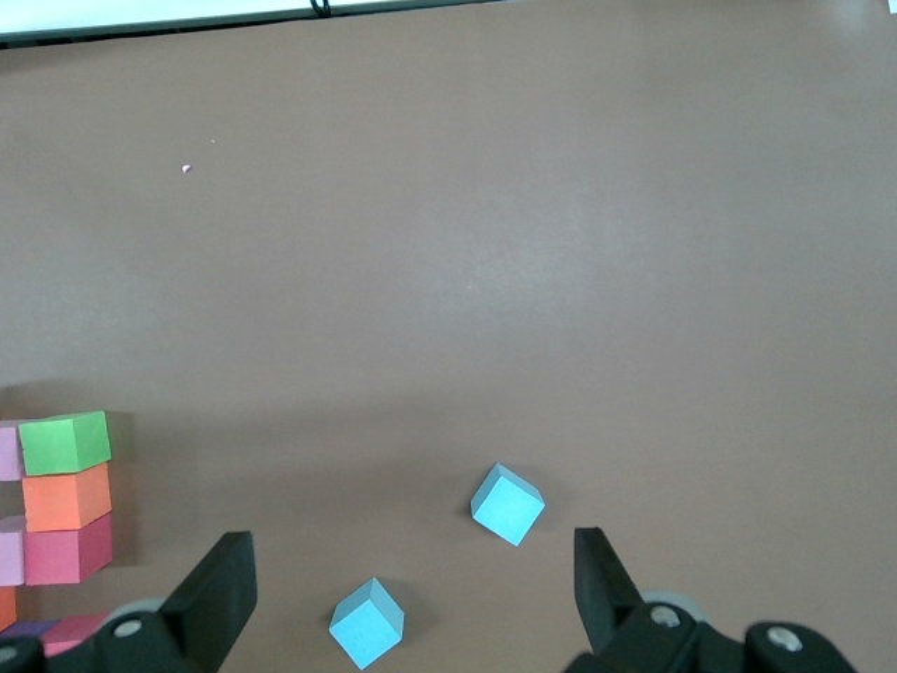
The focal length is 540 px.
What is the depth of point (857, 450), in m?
0.67
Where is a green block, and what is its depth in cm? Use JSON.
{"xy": [60, 445], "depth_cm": 59.3}
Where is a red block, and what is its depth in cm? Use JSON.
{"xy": [60, 557], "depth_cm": 59.7}
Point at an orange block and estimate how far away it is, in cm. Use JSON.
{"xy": [60, 501], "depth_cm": 59.8}
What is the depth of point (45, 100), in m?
0.64
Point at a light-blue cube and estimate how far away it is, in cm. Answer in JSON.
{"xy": [369, 620], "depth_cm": 61.0}
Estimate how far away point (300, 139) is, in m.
0.64
